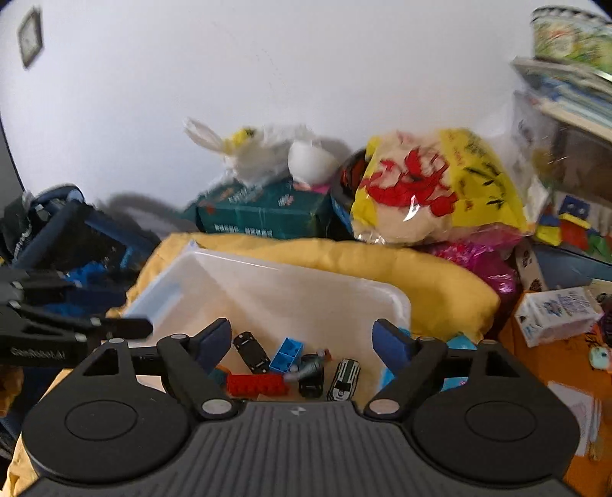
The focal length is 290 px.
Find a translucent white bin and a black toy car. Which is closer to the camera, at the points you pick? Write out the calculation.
Translucent white bin: at (398, 302), depth ≈ 23.0 cm
Black toy car: at (251, 353), depth ≈ 32.1 cm
Comparison: 23.0 < 32.1
Closer to the camera: translucent white bin
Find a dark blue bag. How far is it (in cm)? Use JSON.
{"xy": [77, 237], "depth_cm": 53.3}
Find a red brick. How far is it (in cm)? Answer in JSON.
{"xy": [256, 384], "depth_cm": 28.7}
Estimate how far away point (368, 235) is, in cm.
35.5
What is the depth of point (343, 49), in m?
0.422
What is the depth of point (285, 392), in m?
0.288
